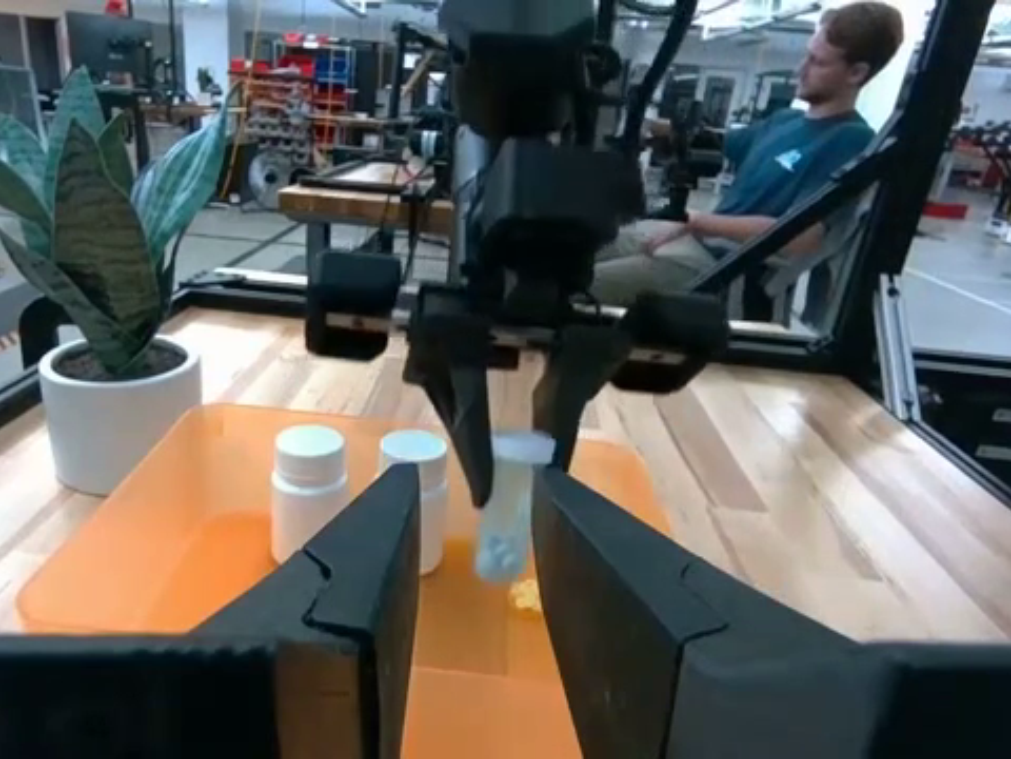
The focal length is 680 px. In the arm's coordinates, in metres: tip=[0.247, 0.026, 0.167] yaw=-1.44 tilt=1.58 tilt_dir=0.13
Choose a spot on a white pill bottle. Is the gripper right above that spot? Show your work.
White pill bottle: at (510, 502)
Going straight down, the gripper lands: below the image
Error right in the image ≈ 0.031 m
Error up in the image ≈ 0.154 m
Image right, in the arm's axes = (cos(yaw), sin(yaw)) = (cos(-1.44), sin(-1.44)) = (0.130, -0.991)
Image up, in the arm's axes = (-sin(yaw), cos(yaw)) = (0.991, 0.130)
Move = error right * image right + error up * image up = 0.031 * (0.130, -0.991) + 0.154 * (0.991, 0.130) = (0.157, -0.011) m
Goal = tip + move = (0.247, 0.026) + (0.157, -0.011) = (0.404, 0.015) m
Distance to move = sqrt(0.157^2 + (-0.011)^2) = 0.157 m
Lined up (within 0.02 m)? 0.157 >= 0.02, so no
